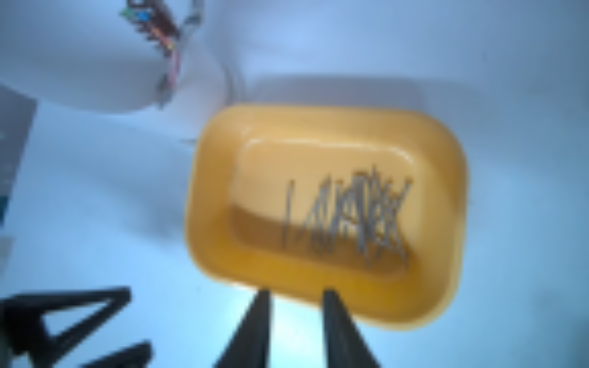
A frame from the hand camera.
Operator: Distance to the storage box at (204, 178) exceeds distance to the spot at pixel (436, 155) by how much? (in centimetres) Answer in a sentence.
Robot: Along the optical axis, the storage box at (204, 178) is offset behind the spot at pixel (436, 155) by 3.6 cm.
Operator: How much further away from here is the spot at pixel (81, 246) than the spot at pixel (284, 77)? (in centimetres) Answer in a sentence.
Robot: The difference in camera distance, the spot at pixel (81, 246) minus the spot at pixel (284, 77), is 6.3 cm.
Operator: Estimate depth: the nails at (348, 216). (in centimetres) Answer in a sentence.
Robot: The range from the camera to the nails at (348, 216) is 22.9 cm.
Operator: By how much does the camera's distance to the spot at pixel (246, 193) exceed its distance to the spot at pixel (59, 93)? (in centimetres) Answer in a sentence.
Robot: Behind the spot at pixel (59, 93), at a greater camera distance, sits the spot at pixel (246, 193), by 9.8 cm.
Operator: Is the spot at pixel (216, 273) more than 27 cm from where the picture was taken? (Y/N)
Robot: N.
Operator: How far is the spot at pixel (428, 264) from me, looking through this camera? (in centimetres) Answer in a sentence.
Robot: The range from the camera to the spot at pixel (428, 264) is 19.2 cm.
